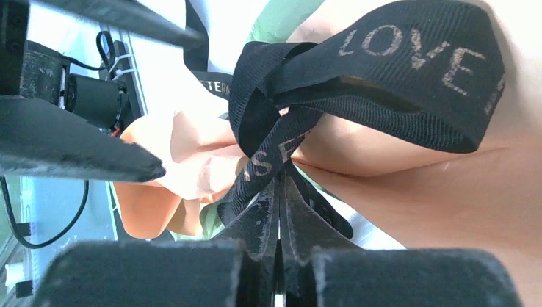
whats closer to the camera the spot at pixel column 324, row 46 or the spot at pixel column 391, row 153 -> the spot at pixel column 324, row 46
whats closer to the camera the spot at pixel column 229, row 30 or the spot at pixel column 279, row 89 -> the spot at pixel column 279, row 89
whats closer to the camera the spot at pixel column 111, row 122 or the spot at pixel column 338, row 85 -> the spot at pixel column 338, row 85
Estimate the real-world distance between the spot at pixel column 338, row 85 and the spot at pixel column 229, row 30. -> about 23.9 cm
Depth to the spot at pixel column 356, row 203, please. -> about 12.9 cm
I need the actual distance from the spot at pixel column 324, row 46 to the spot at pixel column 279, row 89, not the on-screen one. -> about 2.0 cm
